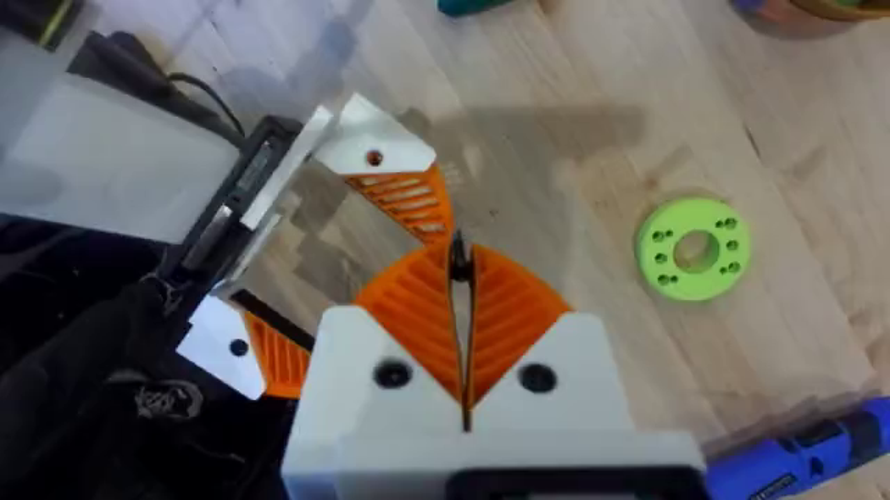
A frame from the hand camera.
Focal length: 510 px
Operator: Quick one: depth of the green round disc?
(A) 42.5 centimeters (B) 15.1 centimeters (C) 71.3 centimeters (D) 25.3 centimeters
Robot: A
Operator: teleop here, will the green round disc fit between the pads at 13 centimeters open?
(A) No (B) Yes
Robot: B
